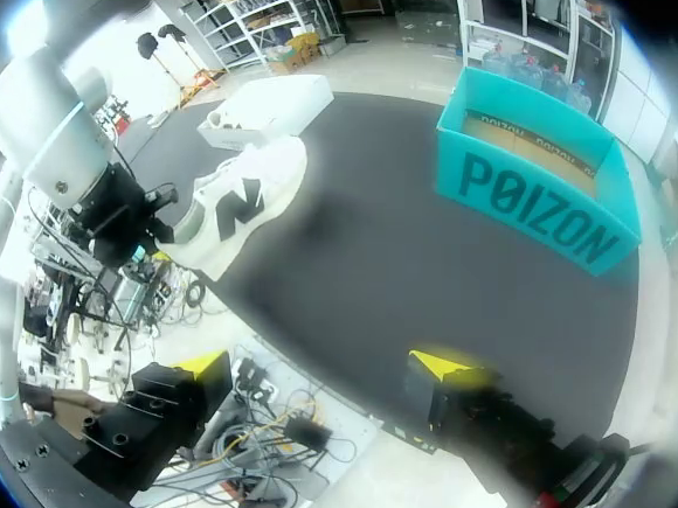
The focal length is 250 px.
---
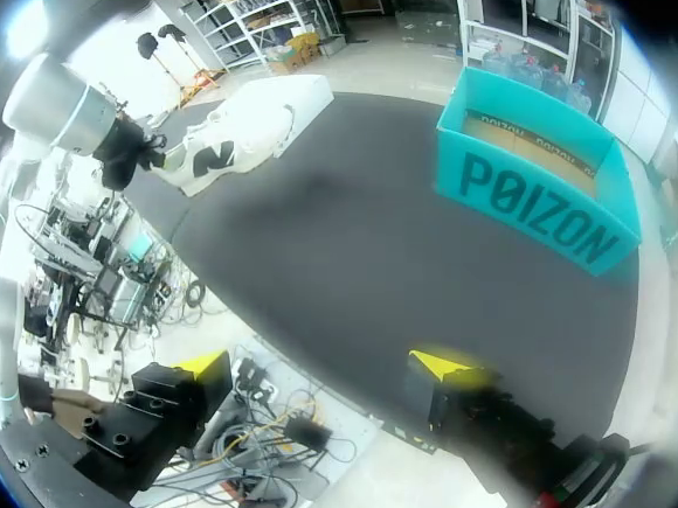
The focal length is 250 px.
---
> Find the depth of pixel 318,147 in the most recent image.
around 58.3 centimetres
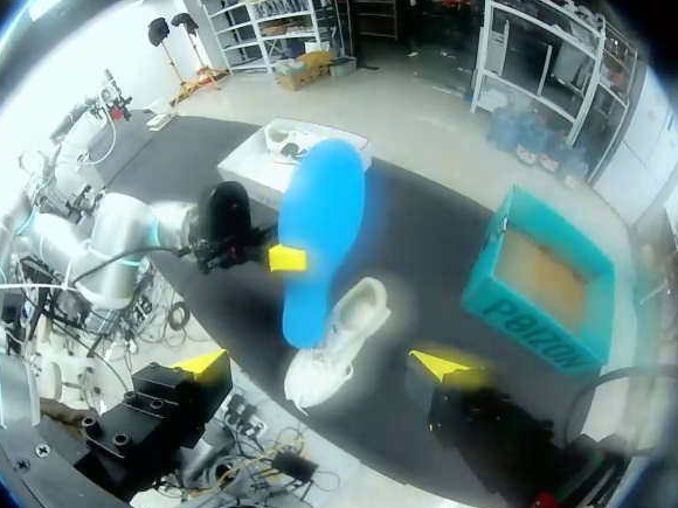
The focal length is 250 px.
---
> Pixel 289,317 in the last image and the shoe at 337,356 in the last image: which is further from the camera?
the shoe at 337,356 in the last image
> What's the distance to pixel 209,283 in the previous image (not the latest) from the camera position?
around 50.6 centimetres
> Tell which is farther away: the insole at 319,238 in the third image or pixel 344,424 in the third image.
pixel 344,424 in the third image
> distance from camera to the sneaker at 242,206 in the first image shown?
around 33.4 centimetres
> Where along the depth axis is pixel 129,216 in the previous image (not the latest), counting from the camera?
around 233.4 centimetres
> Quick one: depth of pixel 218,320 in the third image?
around 54.0 centimetres
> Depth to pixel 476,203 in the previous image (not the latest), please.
around 39.5 centimetres
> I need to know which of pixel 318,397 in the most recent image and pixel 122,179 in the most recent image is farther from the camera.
pixel 122,179 in the most recent image
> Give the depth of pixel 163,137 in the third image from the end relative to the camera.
around 108.5 centimetres
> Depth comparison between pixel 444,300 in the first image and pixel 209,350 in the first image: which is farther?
pixel 209,350 in the first image
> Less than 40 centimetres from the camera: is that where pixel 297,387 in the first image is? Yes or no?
no
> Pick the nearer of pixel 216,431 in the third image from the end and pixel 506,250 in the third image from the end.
pixel 506,250 in the third image from the end
